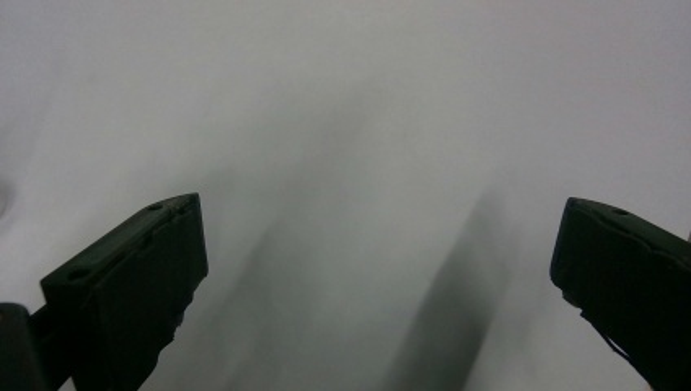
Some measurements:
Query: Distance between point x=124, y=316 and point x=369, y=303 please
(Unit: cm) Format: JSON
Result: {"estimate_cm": 7.0}
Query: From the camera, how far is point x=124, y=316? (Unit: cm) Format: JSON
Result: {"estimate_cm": 6.1}
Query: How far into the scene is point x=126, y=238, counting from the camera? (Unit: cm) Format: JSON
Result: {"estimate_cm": 6.6}
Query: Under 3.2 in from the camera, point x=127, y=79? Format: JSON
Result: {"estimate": false}
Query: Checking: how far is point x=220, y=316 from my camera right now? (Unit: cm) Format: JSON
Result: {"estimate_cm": 10.8}
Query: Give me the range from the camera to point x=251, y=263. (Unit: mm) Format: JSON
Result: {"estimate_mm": 114}
